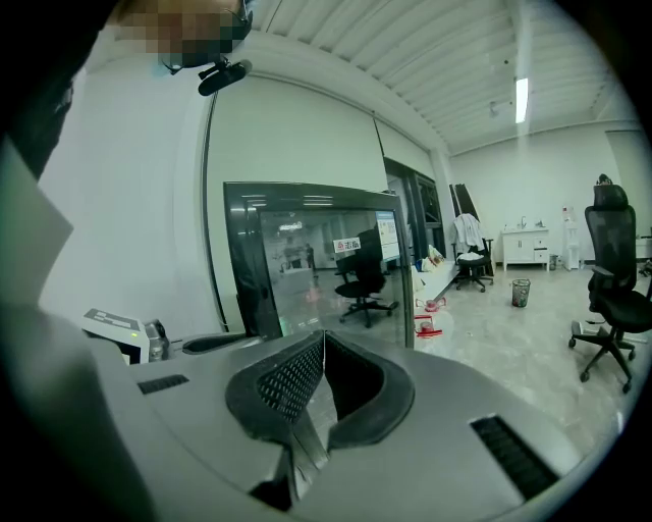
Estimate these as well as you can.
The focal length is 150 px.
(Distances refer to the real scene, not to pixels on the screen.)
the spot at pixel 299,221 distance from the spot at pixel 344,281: 138mm
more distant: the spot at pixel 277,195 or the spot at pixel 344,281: the spot at pixel 344,281
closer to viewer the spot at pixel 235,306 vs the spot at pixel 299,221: the spot at pixel 299,221
